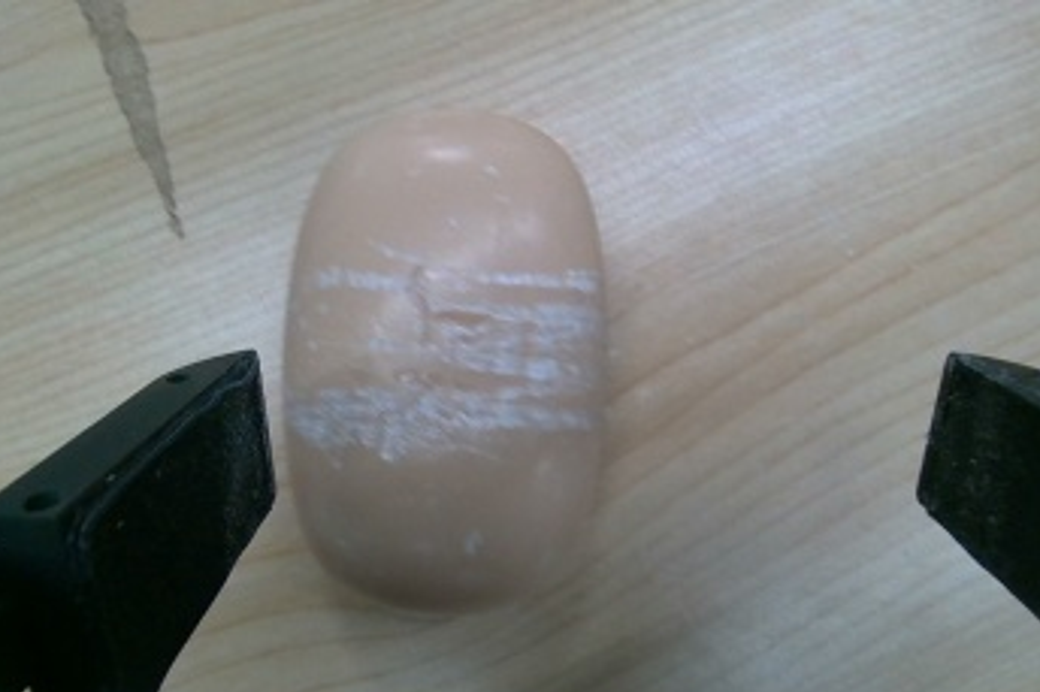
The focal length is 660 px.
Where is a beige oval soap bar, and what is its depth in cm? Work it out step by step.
Location: (448, 342)
Edges: (444, 113), (444, 608)
Apparent size = 608 − 113 = 495 px
Actual size ≈ 9.0 cm
Depth = focal length × actual size / apparent size = 660 × 9.0 / 495 = 12.0 cm
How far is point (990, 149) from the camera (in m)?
0.14
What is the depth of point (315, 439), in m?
0.11
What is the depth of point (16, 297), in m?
0.14
